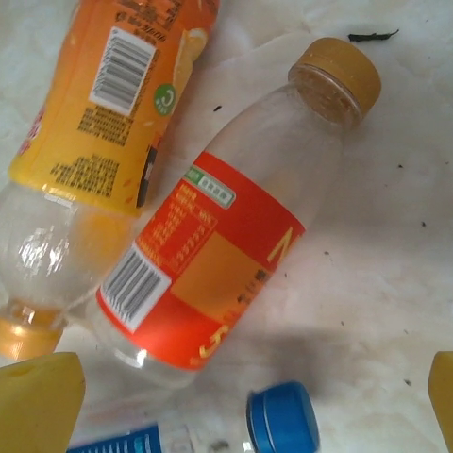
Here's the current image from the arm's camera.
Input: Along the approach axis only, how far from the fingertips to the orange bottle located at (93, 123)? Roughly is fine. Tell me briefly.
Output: Approx. 10 cm.
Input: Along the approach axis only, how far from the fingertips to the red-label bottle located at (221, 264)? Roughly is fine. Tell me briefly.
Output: Approx. 5 cm.
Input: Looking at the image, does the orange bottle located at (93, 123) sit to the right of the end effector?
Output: no
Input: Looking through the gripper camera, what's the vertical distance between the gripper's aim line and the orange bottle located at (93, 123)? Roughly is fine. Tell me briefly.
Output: 4 cm up in the wrist view.
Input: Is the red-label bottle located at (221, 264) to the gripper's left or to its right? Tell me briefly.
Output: left
